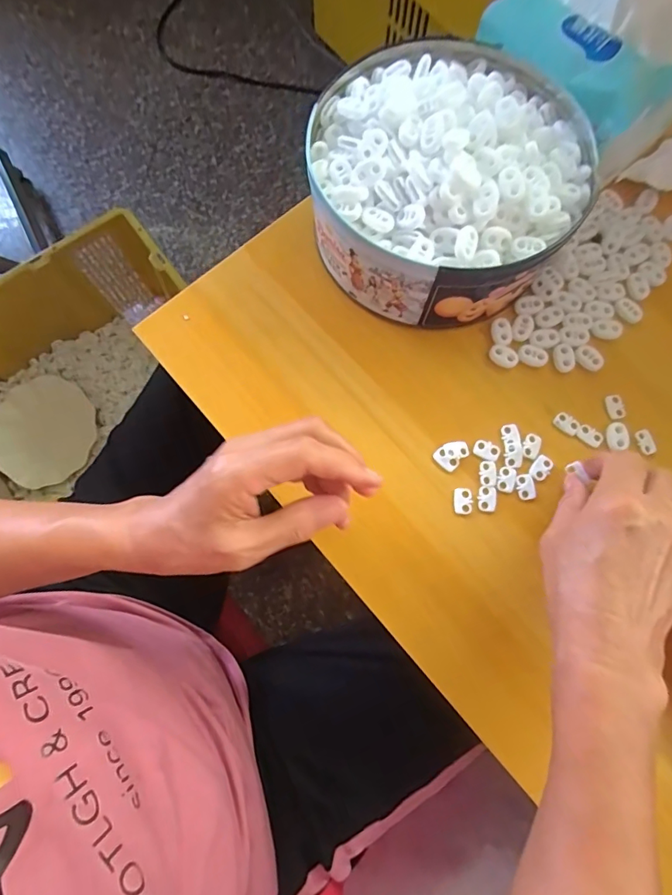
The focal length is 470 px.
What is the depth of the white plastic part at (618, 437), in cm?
34.8
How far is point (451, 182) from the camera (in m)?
0.301
